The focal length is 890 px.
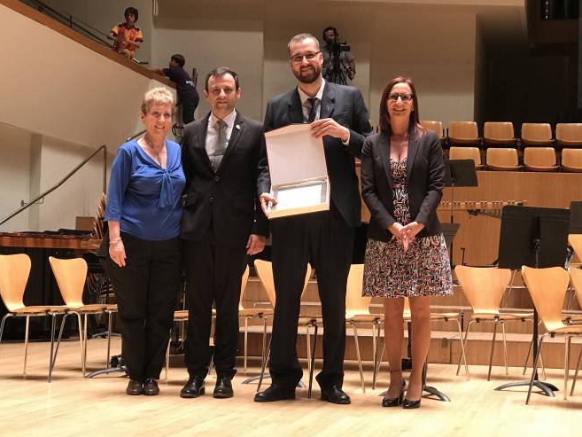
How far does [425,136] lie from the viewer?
4140 mm

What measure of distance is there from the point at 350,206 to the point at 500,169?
20.4 feet

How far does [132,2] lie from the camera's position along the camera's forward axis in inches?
536

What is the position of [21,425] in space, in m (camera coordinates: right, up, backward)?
(-1.05, -0.80, -3.46)

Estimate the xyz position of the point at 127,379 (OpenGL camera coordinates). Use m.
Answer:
(-0.93, -0.92, -5.04)

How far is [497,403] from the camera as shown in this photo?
4382 mm

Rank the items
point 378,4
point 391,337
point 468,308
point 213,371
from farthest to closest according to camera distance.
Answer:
point 378,4
point 468,308
point 213,371
point 391,337

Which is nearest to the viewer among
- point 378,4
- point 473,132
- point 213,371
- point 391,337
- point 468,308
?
point 391,337

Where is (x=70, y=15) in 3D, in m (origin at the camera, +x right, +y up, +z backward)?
(-3.34, 3.07, -13.45)

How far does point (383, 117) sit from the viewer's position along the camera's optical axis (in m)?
4.19

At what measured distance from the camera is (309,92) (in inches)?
167

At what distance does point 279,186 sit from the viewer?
4.10 metres

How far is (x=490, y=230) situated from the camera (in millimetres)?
9514

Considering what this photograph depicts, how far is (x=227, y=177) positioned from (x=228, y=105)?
0.36 metres

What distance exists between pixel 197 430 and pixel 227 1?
1114 cm

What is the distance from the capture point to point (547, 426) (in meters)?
3.68

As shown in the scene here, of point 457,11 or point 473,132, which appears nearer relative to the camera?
point 473,132

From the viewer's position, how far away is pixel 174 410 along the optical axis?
3.83 m

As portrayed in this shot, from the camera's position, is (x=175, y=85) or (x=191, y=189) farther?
(x=175, y=85)

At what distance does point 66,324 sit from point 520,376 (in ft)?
15.1

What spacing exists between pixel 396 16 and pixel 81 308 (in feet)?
32.9

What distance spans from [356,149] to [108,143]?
858cm
